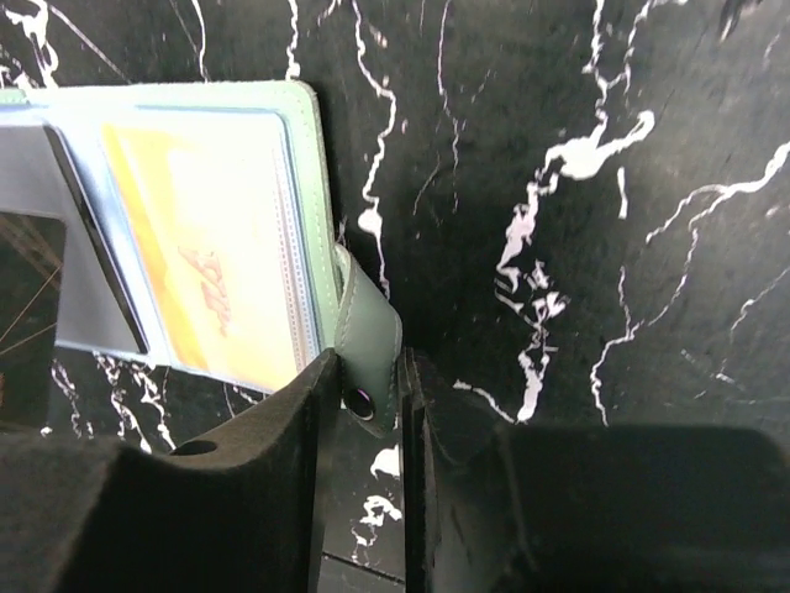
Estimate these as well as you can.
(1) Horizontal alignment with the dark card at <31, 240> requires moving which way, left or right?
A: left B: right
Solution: A: left
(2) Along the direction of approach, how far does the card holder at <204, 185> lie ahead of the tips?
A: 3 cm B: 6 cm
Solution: A: 3 cm
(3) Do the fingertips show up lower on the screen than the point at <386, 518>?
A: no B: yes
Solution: A: no
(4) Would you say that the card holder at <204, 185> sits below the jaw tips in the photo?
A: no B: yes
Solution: A: no
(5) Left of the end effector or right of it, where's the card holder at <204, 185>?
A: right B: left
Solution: B: left
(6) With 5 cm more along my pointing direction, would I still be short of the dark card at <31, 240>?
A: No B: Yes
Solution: A: No
